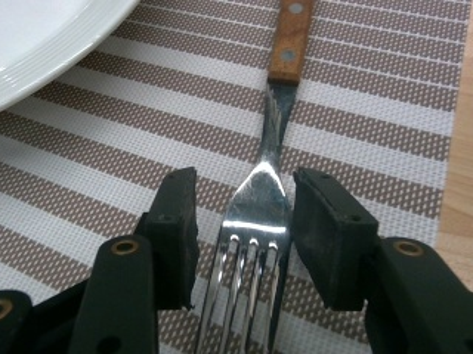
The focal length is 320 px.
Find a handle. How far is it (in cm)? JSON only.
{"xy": [291, 46], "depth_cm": 13.5}
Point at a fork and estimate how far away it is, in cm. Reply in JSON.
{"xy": [256, 219], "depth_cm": 9.5}
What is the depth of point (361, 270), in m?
0.069
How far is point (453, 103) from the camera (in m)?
0.122
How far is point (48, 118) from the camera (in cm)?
14.2
